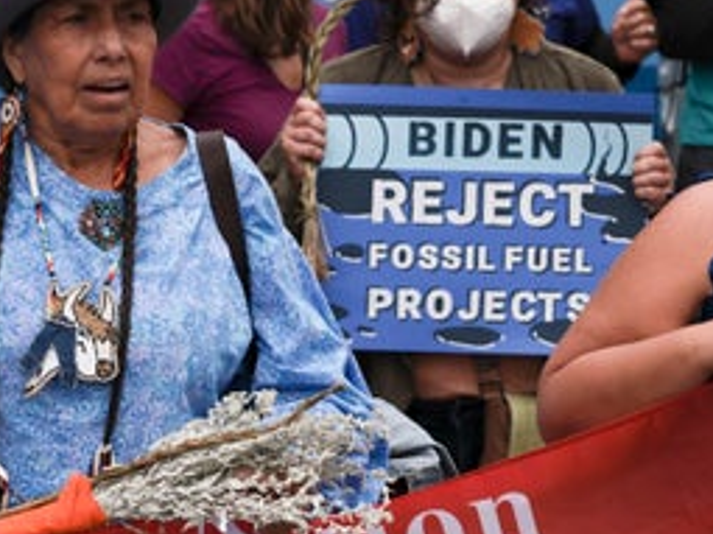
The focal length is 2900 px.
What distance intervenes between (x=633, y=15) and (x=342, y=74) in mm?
961

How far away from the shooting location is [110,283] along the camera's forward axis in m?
3.73

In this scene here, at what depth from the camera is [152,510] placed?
11.5 ft

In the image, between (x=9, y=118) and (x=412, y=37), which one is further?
(x=412, y=37)

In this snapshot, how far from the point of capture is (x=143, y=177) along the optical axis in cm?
389

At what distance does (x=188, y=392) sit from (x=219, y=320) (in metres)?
0.10

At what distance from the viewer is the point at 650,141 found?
579cm

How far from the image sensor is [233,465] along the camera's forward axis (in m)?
3.49

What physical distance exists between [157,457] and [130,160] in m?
0.52

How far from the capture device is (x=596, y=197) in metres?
5.75

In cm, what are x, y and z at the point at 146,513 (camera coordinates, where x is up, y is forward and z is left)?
(-30, 350, 25)

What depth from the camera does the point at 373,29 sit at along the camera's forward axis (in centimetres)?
643

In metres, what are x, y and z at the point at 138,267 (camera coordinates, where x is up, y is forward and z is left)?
(0.00, 3.77, 0.28)

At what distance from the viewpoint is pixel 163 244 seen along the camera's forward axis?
381cm

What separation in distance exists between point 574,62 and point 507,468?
2281mm

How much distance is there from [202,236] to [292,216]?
1.78 m

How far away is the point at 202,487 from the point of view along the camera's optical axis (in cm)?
348

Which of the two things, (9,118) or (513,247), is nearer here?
(9,118)

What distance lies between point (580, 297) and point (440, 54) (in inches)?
22.7

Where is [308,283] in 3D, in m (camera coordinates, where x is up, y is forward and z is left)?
(-0.02, 3.97, 0.06)

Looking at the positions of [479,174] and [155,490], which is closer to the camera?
[155,490]
